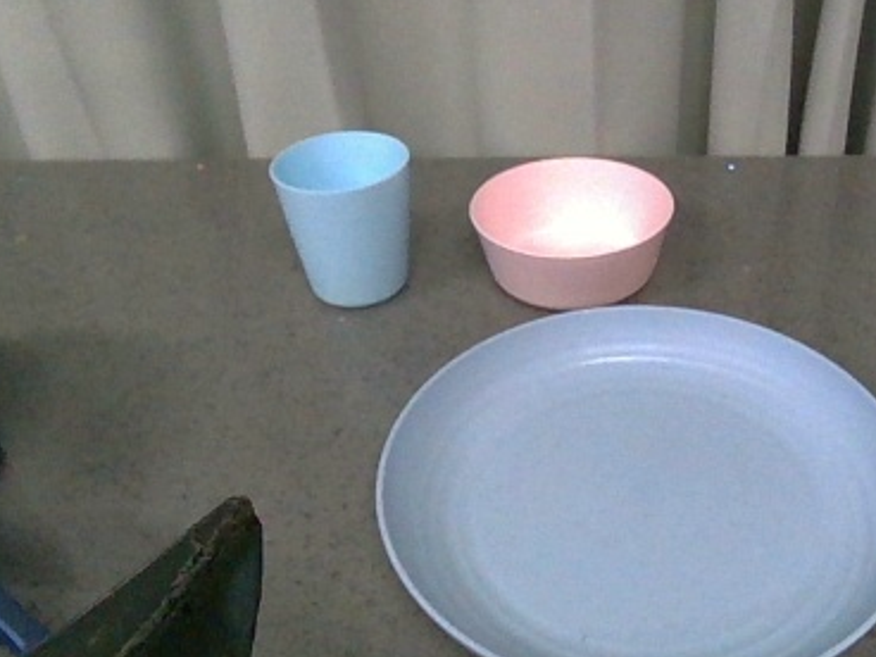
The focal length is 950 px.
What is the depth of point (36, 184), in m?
0.68
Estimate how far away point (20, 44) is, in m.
0.67
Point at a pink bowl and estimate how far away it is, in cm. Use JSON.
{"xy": [574, 224], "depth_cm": 59.9}
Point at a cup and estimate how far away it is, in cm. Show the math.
Location: (367, 236)
Edges: (339, 132), (339, 305)
Apparent span = 305 - 132 = 173 px
Actual span ≈ 10.1 cm
Depth = focal length · actual span / apparent span = 950 · 10.1 / 173 = 55.5 cm
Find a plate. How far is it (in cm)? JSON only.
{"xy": [653, 508], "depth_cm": 40.3}
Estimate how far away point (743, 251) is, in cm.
59.2
